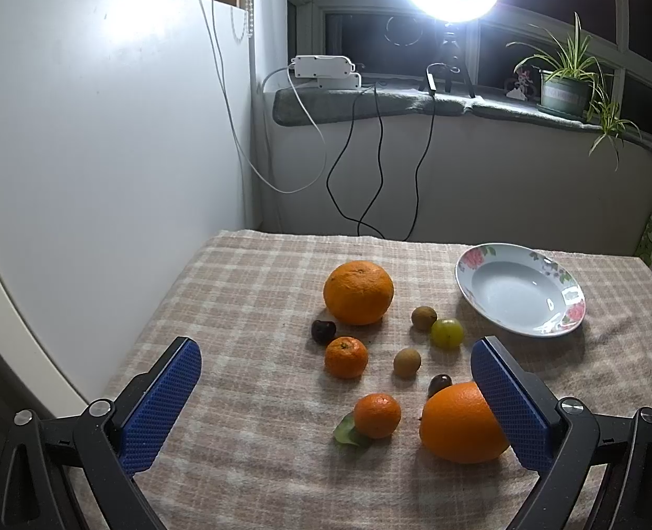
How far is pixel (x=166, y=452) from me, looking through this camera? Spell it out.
twenty-one centimetres
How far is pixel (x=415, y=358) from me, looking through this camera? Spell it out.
twenty-eight centimetres
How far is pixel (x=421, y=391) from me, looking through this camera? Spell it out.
twenty-seven centimetres
